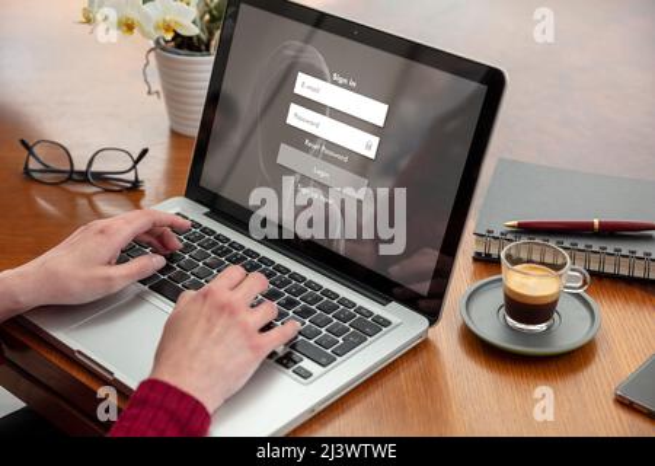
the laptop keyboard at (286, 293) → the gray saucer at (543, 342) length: 0.8ft
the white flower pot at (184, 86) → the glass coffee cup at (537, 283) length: 1.8ft
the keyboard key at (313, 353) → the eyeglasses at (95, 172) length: 1.5ft
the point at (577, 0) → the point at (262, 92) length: 2.7ft
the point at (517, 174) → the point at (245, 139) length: 1.0ft
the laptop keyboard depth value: 4.6ft
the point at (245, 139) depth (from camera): 4.9ft
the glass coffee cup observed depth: 4.5ft
